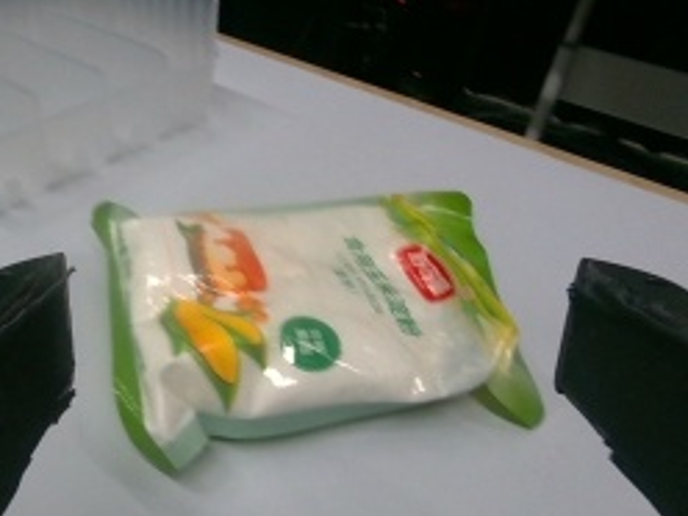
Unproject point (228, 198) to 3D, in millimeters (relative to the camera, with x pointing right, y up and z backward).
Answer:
(-74, 38, -380)

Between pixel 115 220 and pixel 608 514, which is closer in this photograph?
pixel 608 514

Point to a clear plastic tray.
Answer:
(15, 65)

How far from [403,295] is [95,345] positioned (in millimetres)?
145

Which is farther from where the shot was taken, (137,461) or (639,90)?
(639,90)

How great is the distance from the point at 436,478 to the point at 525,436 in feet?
0.162

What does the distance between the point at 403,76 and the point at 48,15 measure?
1.968 metres

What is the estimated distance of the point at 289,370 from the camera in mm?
231

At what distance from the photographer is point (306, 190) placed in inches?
15.93

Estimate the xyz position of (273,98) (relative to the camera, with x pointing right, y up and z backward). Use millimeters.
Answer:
(-62, 137, -516)

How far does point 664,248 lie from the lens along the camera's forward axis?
421mm

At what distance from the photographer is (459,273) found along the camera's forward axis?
30.3 centimetres

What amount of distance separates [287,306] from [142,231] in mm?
79

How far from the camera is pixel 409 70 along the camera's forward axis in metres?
2.303

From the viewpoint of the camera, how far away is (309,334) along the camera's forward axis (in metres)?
0.243

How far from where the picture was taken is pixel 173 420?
20.8 cm

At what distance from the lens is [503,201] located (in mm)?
436

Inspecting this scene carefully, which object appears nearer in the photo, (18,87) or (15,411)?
(15,411)
